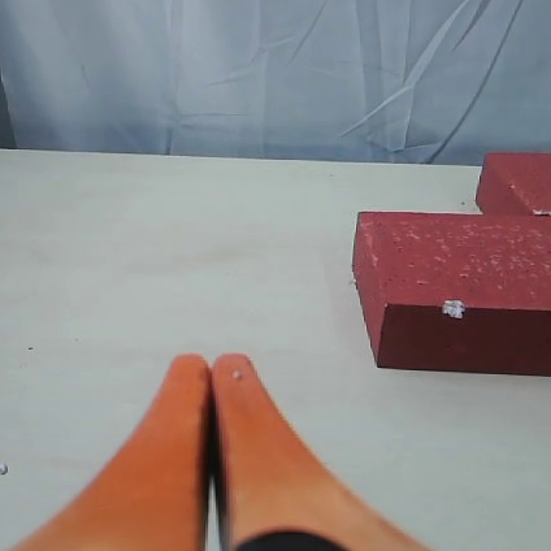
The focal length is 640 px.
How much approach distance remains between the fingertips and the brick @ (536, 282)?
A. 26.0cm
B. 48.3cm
A. 26.0cm
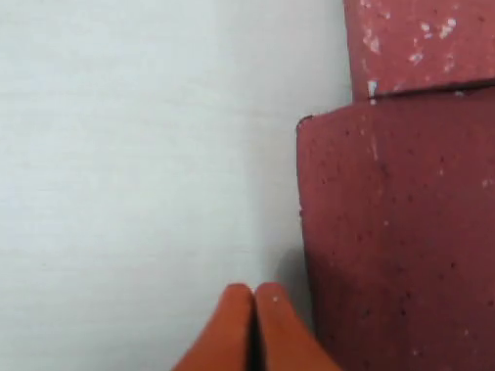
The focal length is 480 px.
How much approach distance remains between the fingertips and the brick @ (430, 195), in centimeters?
1.1cm
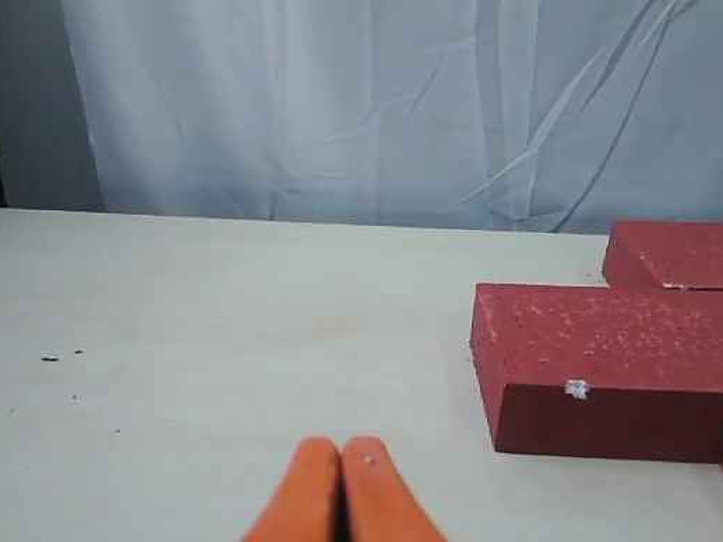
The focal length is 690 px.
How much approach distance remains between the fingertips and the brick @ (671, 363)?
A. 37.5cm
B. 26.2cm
B. 26.2cm
